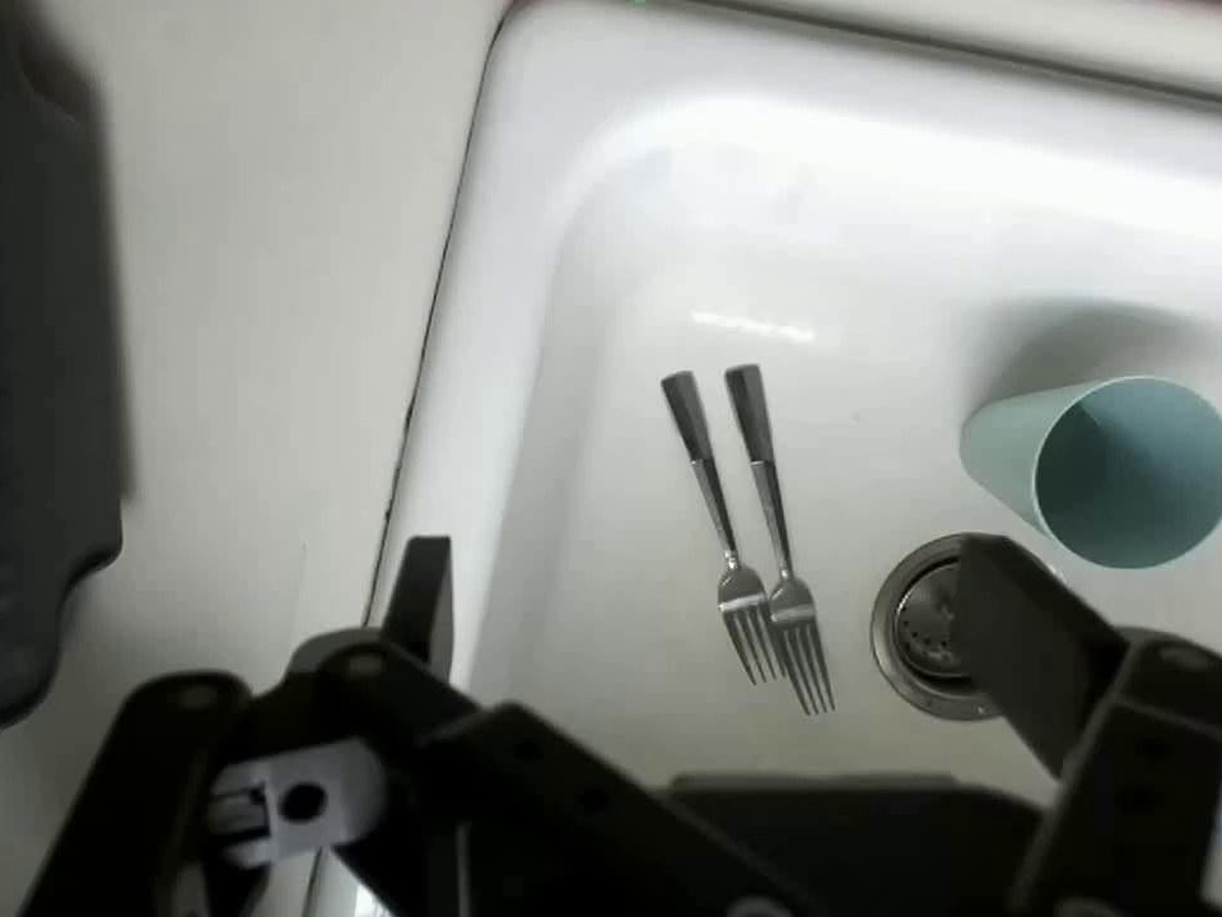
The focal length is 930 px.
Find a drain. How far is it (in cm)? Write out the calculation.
Location: (915, 653)
Edges: (914, 552), (940, 715)
Size in pixels = sqrt((940 - 914)^2 + (715 - 552)^2) = 165 px
True size: about 10.0 cm
Depth = focal length * true size / size in pixels = 930 * 10.0 / 165 = 56.4 cm
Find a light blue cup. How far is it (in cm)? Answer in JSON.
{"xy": [1102, 456], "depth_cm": 50.3}
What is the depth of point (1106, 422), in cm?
49.1
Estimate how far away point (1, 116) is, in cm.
33.3
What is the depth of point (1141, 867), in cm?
7.5
